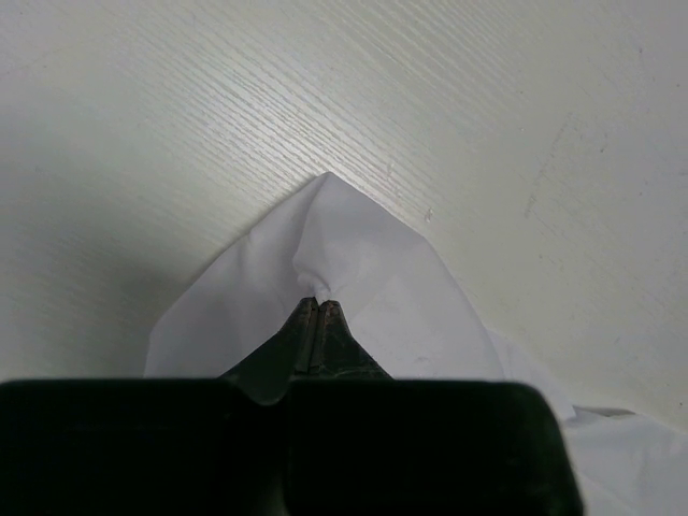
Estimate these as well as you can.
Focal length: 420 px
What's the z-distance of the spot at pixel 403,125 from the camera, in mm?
Close to 210 mm.
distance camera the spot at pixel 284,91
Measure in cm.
The camera is 19.1 cm from the spot at pixel 284,91.
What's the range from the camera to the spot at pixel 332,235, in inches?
The depth is 7.9 in.
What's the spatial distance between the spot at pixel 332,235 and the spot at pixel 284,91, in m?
Roughly 0.069 m in a straight line.
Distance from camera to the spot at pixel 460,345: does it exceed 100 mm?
yes
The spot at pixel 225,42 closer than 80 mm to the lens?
no
